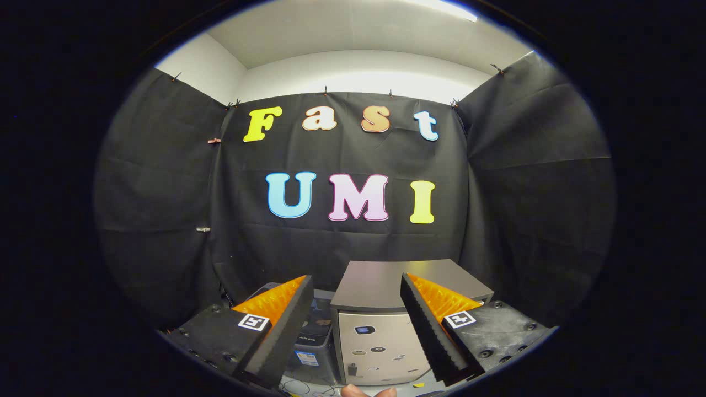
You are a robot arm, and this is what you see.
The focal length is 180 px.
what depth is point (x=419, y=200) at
approximately 1.060 m
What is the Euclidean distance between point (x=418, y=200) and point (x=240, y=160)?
approximately 1.226 m
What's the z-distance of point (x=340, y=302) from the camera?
approximately 0.323 m
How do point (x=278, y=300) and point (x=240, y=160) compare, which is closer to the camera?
point (x=278, y=300)
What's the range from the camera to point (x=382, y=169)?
approximately 1.079 m
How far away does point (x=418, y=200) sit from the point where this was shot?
approximately 1.060 m
